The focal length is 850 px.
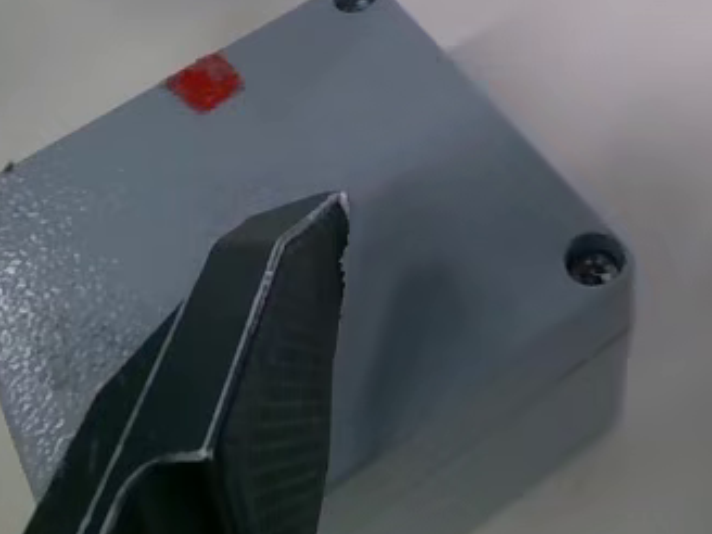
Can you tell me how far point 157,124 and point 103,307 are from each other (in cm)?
3.3

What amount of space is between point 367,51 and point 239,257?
2.95 inches

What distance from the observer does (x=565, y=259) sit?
0.117 metres

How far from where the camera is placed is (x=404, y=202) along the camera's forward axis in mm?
127

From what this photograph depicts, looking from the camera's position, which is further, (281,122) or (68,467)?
(281,122)

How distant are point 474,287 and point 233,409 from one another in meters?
0.058

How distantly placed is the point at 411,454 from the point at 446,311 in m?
0.019

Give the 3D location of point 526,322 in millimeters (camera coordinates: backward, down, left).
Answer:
(-113, 7, -23)

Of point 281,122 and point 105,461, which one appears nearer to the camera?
point 105,461

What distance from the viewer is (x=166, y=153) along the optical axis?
0.142 m

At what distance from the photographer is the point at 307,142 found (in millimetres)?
138

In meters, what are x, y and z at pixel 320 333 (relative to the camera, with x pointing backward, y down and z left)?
(-0.091, 0.007, 0.003)

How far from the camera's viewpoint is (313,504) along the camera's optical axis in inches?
3.27

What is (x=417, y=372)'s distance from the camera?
113 mm

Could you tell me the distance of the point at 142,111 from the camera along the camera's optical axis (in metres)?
0.148

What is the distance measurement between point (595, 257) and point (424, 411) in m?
0.033

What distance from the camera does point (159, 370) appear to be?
2.74 inches

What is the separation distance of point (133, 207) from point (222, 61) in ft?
0.101

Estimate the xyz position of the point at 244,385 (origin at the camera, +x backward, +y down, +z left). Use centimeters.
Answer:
(-6.8, 0.9, 0.8)

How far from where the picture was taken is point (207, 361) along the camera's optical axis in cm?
6.9
